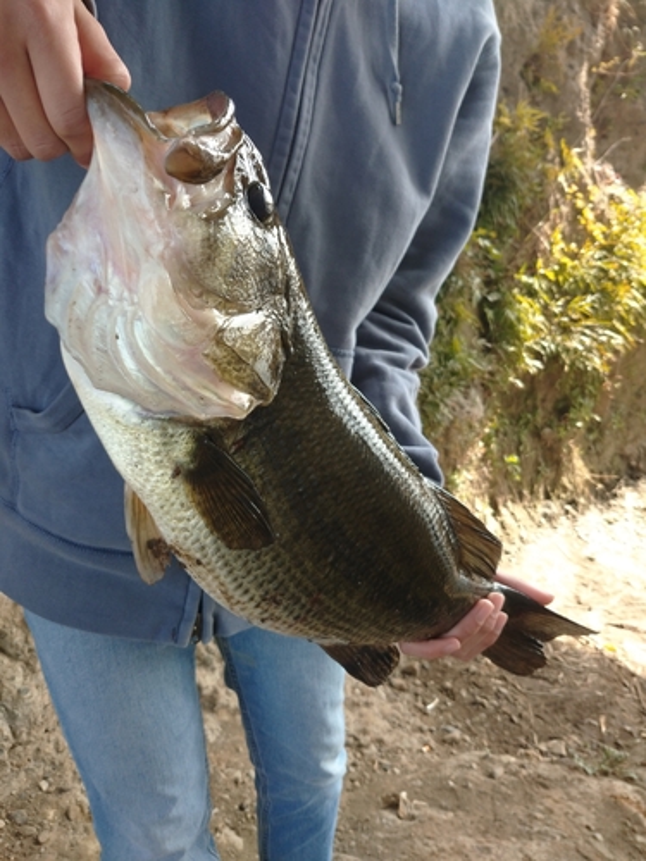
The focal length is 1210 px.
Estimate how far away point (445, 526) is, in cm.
92.7
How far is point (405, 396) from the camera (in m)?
1.041
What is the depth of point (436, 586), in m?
0.909
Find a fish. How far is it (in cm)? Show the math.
Pixel: (252, 407)
Edges: (86, 86), (510, 670)
Apparent span = √((510 - 86)² + (670 - 86)²) = 722 px
Physical span ≈ 45.0 cm
Distance = focal length × physical span / apparent span = 1210 × 45.0 / 722 = 75.4 cm
